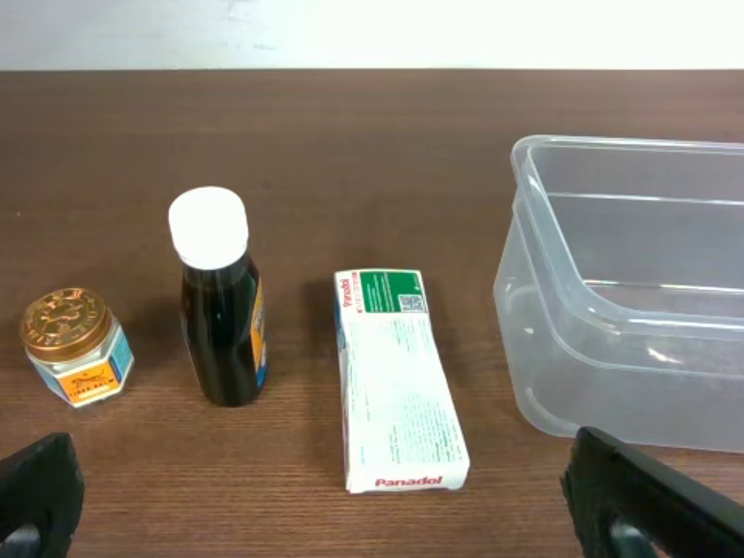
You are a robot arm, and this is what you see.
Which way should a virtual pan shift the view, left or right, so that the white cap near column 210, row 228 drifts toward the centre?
left
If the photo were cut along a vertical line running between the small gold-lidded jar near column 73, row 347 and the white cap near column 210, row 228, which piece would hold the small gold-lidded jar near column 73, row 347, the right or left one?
left
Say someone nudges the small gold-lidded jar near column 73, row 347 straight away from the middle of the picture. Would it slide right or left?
left
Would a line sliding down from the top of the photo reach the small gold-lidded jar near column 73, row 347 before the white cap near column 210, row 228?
no
